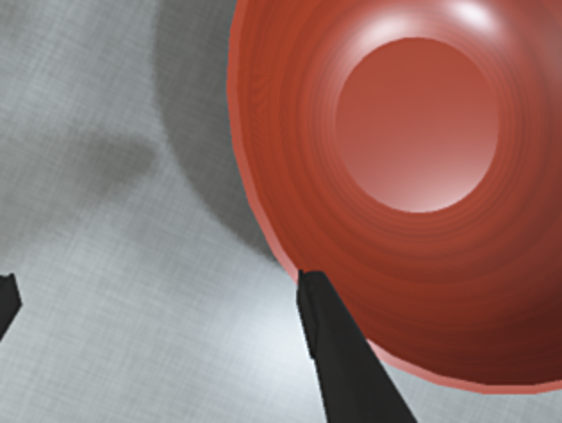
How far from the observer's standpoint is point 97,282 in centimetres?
18.3

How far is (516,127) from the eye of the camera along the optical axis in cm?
22.6

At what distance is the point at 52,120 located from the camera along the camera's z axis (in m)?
0.177

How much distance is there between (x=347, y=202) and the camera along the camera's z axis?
0.669 ft

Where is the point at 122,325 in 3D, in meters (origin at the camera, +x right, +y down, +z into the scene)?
(-0.070, 0.050, 0.186)

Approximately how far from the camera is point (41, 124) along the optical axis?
6.92 inches

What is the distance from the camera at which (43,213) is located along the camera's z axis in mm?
177

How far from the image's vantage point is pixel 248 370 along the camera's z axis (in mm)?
202

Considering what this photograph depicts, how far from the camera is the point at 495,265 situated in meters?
0.210

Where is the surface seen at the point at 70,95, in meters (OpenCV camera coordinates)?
(-0.090, -0.050, 0.179)

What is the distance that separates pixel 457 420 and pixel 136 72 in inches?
8.77

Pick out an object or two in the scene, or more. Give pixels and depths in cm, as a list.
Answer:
- bowl [470, 111]: 22.2 cm

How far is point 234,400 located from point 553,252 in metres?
0.153
